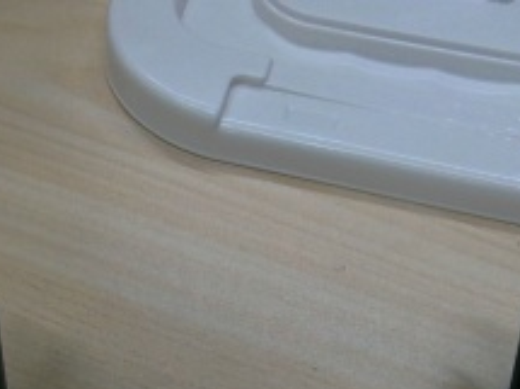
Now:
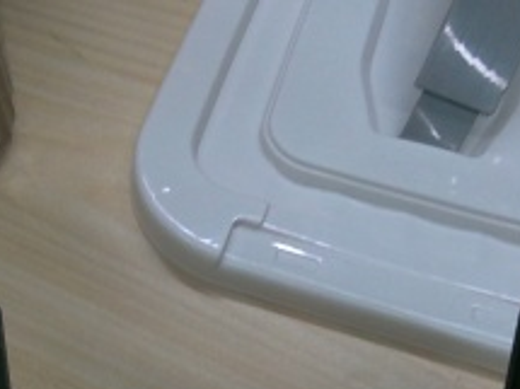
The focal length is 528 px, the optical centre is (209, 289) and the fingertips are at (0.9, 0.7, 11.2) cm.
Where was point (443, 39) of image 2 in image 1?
out of view
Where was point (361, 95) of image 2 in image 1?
out of view
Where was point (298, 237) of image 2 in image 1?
[309, 94]
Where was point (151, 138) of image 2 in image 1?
[125, 4]
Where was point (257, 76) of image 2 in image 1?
out of view
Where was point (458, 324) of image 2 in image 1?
[511, 176]
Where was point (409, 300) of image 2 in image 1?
[451, 152]
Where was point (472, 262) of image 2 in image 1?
[519, 111]
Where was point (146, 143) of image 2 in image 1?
[119, 7]
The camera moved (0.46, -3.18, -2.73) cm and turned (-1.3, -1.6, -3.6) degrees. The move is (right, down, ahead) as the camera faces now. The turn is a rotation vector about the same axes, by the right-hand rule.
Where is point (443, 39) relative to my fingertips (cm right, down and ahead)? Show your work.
Same point in image 1: out of view, so can't triangulate
Depth by eye ≈ 15.1 cm
Right of the camera = (x - centre x) · depth / focal length = (443 - 209) · 15.1 / 528 = 6.7 cm
Down from the camera = (y - centre y) · depth / focal length = (39 - 289) · 15.1 / 528 = -7.1 cm
Offset = (right, down, depth) - fingertips = (6.7, -7.1, 15.1) - (0.9, 0.7, 11.2) = (5.8, -7.8, 3.9) cm
Between the fingers? no
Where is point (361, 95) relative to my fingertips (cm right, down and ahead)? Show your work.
Same point in image 1: out of view, so can't triangulate
Depth by eye ≈ 16.8 cm
Right of the camera = (x - centre x) · depth / focal length = (361 - 209) · 16.8 / 528 = 4.8 cm
Down from the camera = (y - centre y) · depth / focal length = (95 - 289) · 16.8 / 528 = -6.2 cm
Offset = (right, down, depth) - fingertips = (4.8, -6.2, 16.8) - (0.9, 0.7, 11.2) = (3.9, -6.9, 5.6) cm
Between the fingers? no
